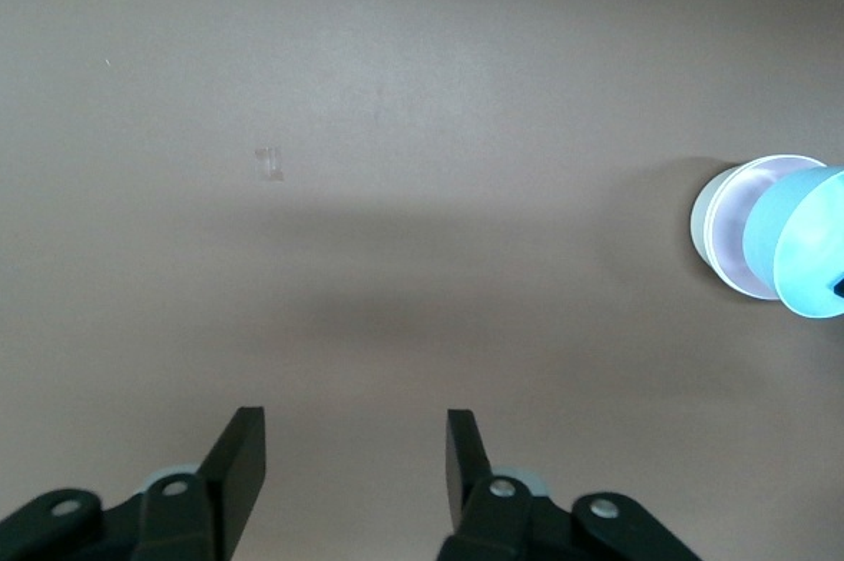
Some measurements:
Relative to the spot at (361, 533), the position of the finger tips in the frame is higher.
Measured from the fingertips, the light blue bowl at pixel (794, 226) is 36.9 cm away.
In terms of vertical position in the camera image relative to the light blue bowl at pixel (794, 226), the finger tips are further down.
